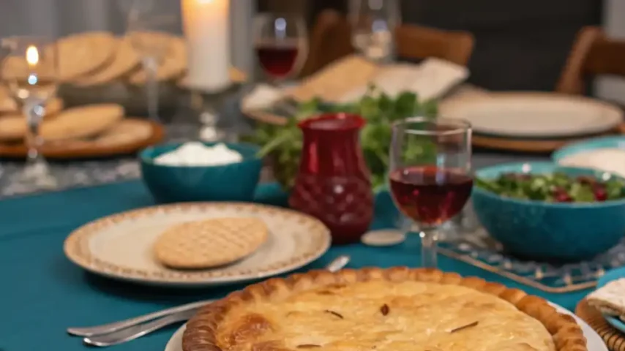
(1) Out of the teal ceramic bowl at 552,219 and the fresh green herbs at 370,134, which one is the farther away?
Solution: The fresh green herbs.
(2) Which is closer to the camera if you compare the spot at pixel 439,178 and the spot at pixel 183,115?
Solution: The spot at pixel 439,178.
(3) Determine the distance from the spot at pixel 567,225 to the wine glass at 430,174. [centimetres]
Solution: 13.8 cm.
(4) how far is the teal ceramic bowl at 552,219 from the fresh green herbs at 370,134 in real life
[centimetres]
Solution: 28.4 cm.
